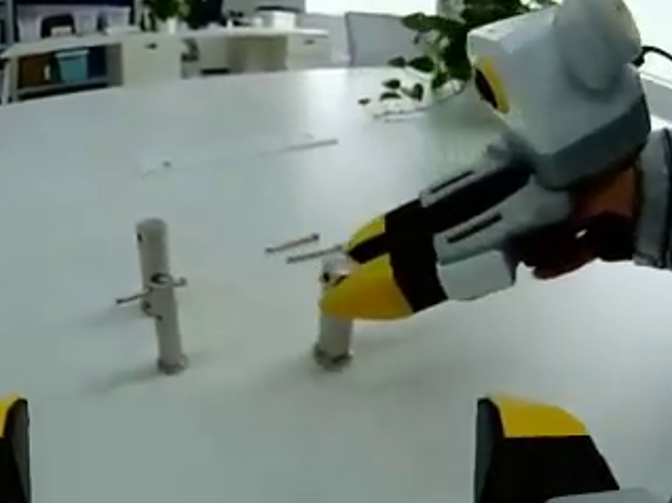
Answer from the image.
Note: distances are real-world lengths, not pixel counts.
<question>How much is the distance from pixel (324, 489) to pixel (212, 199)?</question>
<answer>324 mm</answer>
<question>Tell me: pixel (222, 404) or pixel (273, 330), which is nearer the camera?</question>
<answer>pixel (222, 404)</answer>
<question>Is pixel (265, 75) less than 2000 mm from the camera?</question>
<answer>yes</answer>
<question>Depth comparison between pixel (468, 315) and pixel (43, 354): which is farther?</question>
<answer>pixel (468, 315)</answer>
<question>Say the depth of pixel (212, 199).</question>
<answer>441 mm</answer>
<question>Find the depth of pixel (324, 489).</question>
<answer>191 mm</answer>
